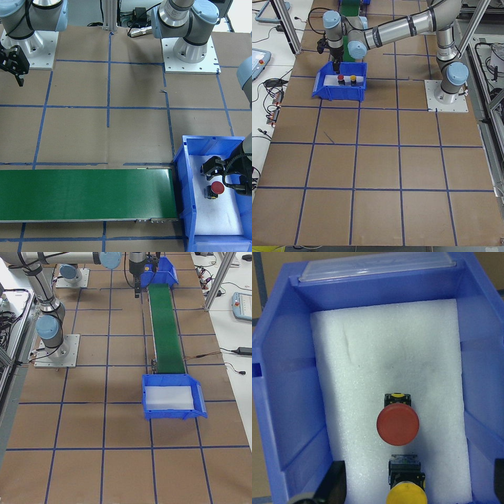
Question: The bin at pixel (282, 383) — how far ahead of the fingertips along the approach axis in centimetres? Tell me briefly.
Answer: About 5.3 centimeters.

Question: What's the planar correction from the current tool axis to the bin at pixel (282, 383) in centimetres? Answer in a sentence.
Answer: The move is 11.3 centimeters to the left and 4.8 centimeters up.

